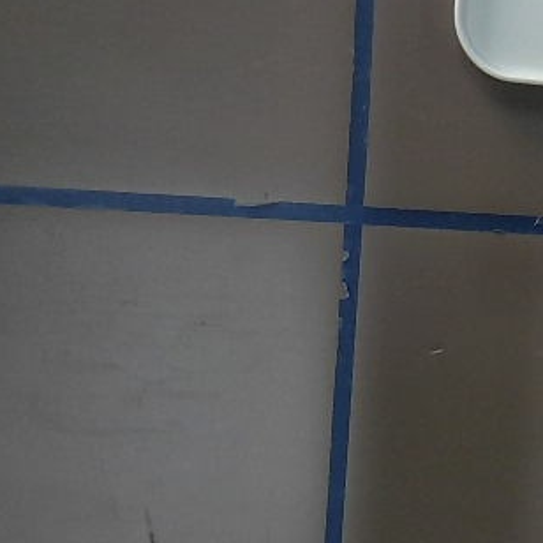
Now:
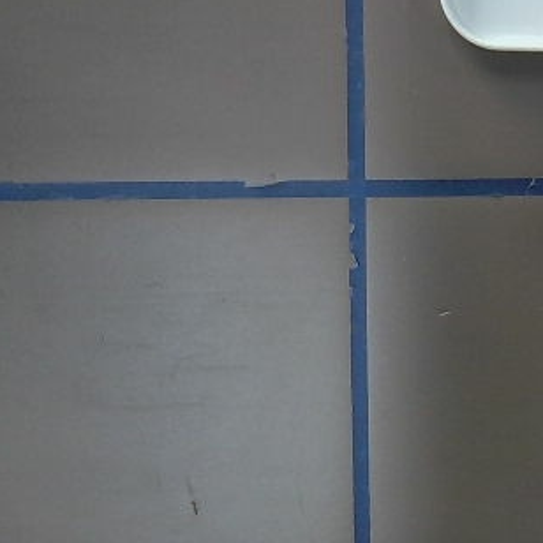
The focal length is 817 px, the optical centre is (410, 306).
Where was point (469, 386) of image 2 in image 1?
[456, 429]
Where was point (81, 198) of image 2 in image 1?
[56, 204]
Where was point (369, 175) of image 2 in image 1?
[368, 202]
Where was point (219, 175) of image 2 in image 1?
[207, 190]
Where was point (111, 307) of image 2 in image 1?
[80, 323]
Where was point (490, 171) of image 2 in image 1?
[494, 207]
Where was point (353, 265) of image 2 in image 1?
[344, 295]
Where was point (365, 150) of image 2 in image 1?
[366, 176]
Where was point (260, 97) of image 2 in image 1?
[256, 111]
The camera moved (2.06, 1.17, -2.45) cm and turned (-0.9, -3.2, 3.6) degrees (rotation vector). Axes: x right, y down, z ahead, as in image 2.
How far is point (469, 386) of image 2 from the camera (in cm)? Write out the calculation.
Match in image 1: (456, 429)
Lens distortion: small
Without the rotation = (456, 429) rotated by (0.9, 3.2, -3.6) degrees = (509, 412)
Disparity in x = 509 - 469 = 40 px
Pixels from centre = 509 - 410 = 99 px
Depth = (focal length * move right - pixels from centre * move ahead) / disparity = (817 * 2.06 - 99 * (-2.45)) / 40 = (1683.02 - (-242.55)) / 40 = 1925.57 / 40 = 48.1 cm
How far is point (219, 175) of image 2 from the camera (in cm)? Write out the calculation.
Match in image 1: (207, 190)
Lens distortion: small
Without the rotation = (207, 190) rotated by (0.9, 3.2, -3.6) degrees = (247, 190)
Disparity in x = 247 - 219 = 28 px
Pixels from centre = 247 - 410 = -163 px
Depth = (focal length * move right - pixels from centre * move ahead) / disparity = (817 * 2.06 - (-163) * (-2.45)) / 28 = (1683.02 - 399.35) / 28 = 1283.67 / 28 = 45.8 cm
